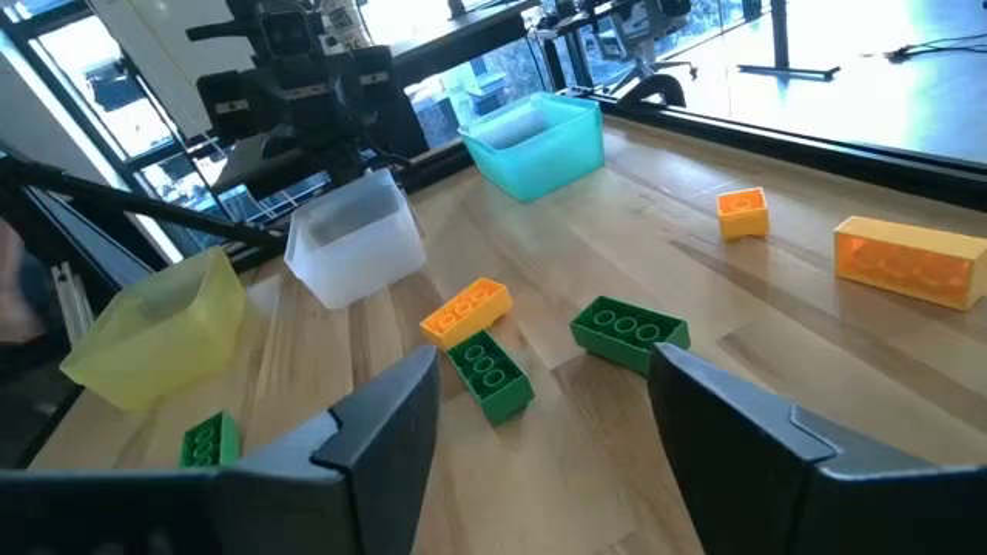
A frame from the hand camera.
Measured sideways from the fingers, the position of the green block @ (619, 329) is 0.060 m to the right.
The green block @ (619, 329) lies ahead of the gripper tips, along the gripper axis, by 0.176 m.
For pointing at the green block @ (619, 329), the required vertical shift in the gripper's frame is down.
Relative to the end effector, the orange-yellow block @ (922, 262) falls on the right.
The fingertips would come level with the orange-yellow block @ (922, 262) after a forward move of 0.146 m.
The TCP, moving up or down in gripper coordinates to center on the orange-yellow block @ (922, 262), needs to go 0.025 m down.
